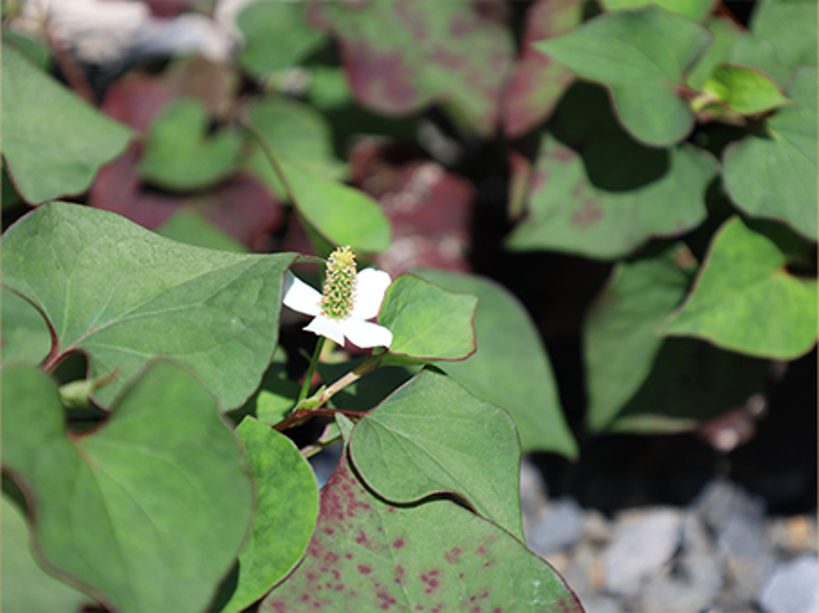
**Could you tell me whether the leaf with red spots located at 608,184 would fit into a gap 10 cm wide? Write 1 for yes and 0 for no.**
1

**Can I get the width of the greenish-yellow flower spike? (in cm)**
0.6

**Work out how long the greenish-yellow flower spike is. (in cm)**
1.5

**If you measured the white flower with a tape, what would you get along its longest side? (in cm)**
2.4

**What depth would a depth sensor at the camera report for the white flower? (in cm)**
24.2

